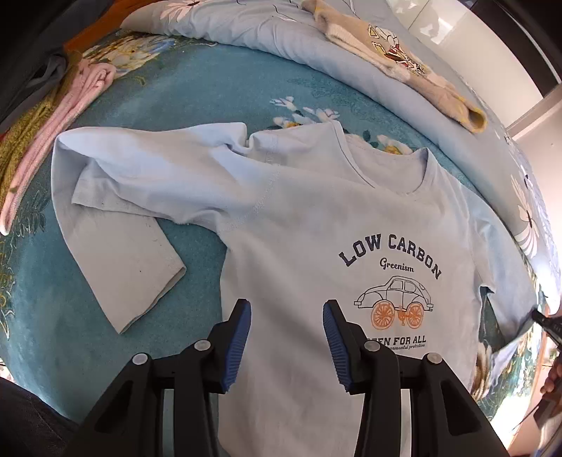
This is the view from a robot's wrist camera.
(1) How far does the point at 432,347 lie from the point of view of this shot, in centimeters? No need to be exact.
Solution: Depth: 18 cm.
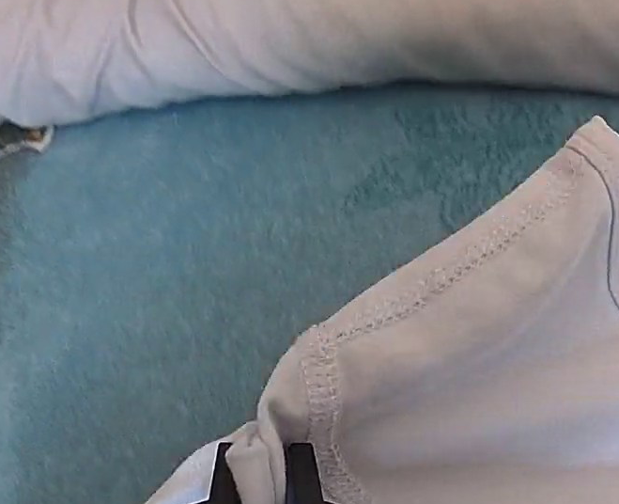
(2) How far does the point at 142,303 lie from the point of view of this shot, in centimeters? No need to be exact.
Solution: Depth: 24 cm.
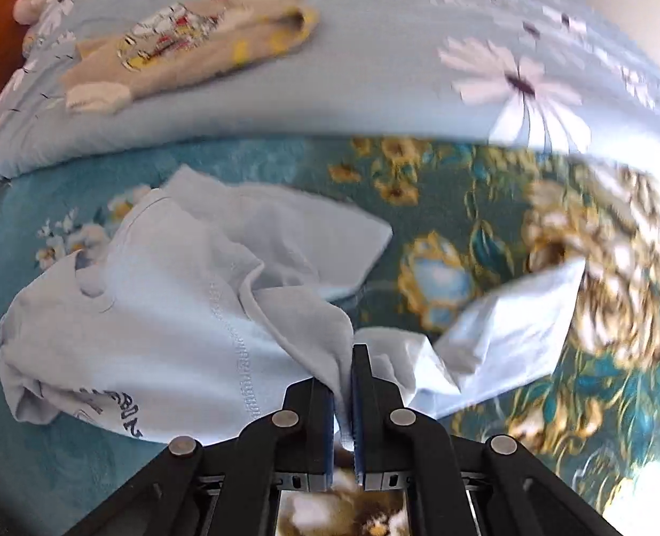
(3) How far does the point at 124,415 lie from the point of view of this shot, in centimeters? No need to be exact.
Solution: Depth: 14 cm.
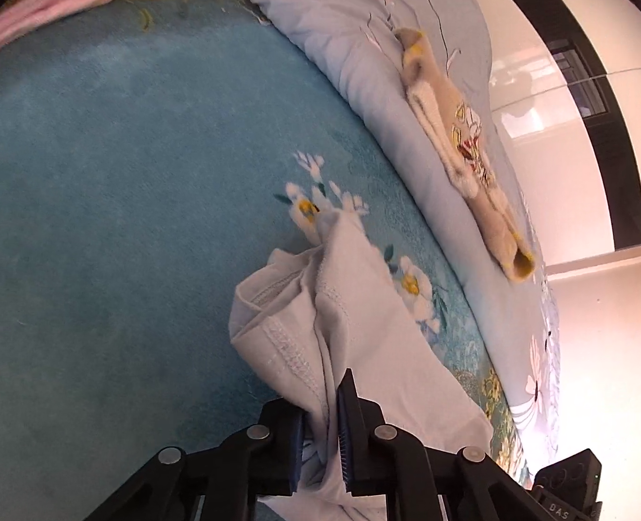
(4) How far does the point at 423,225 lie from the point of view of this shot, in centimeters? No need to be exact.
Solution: Depth: 37 cm.
